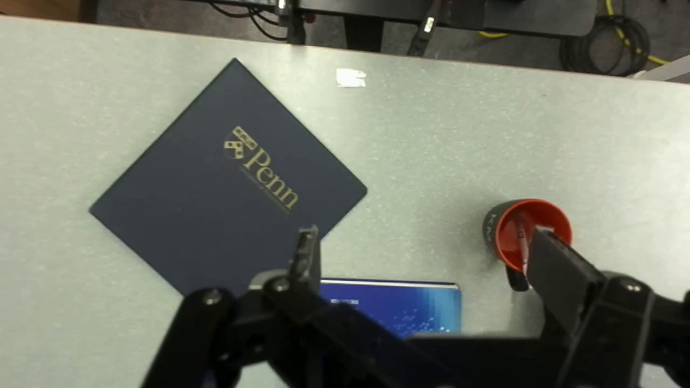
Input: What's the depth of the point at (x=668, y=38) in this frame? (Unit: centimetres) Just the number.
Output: 125.8
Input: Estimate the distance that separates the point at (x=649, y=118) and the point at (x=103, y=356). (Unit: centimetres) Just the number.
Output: 84.7
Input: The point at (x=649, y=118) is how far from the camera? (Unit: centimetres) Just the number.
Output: 53.7
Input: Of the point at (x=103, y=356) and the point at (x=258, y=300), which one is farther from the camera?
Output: point at (x=103, y=356)
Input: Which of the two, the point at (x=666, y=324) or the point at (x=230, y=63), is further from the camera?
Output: point at (x=230, y=63)
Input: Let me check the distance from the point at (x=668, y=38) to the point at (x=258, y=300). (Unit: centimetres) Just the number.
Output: 163.8
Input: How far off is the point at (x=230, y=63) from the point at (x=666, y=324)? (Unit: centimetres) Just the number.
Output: 55.3
